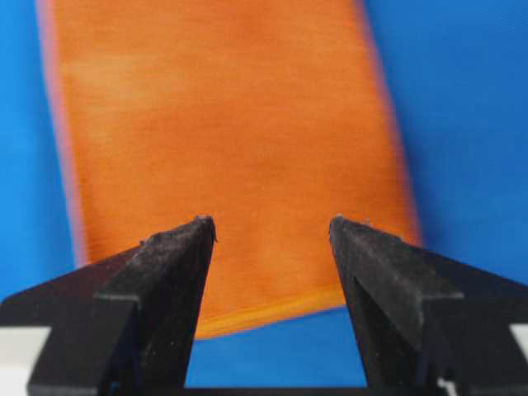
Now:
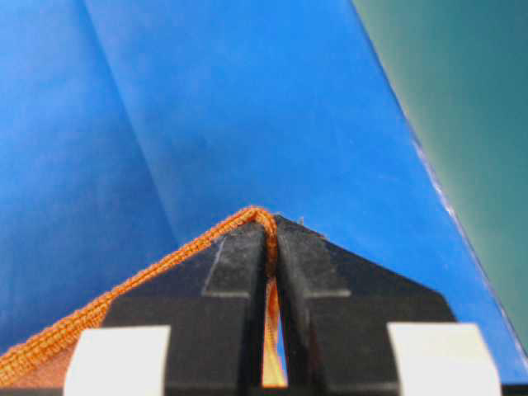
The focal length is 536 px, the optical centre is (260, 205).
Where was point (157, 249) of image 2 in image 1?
out of view
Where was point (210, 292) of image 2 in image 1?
on the gripper
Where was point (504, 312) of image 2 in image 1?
out of view
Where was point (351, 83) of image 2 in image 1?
out of view
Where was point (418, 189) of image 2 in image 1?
out of view
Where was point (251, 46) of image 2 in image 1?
out of view
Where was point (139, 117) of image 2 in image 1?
out of view
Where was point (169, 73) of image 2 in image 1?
out of view
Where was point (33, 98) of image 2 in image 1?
out of view
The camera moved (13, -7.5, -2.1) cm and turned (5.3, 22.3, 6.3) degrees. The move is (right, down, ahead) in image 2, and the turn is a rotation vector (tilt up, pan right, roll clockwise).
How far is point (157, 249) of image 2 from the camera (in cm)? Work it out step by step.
In image 1: out of view, so can't triangulate
Depth by eye ≈ 30.9 cm
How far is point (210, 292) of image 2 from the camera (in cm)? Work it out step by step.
In image 1: it moves with the camera, so can't triangulate
Depth by eye ≈ 8.9 cm
